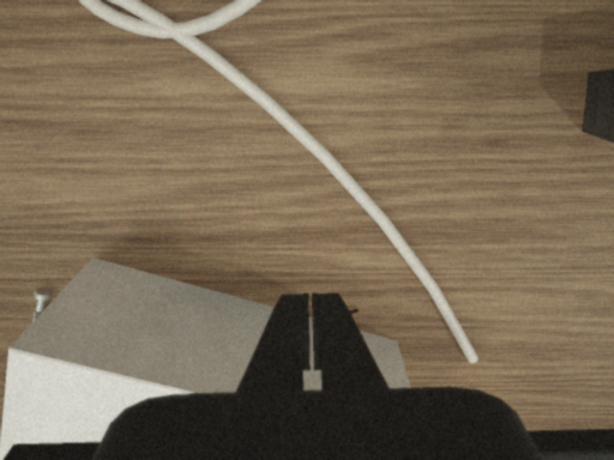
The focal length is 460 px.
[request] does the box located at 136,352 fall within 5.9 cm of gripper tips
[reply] Nope.
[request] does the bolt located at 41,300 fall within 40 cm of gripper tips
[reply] Yep.
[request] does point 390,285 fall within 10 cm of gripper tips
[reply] Nope.
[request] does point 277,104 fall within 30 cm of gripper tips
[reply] Yep.
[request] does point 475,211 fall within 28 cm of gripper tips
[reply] Yep.
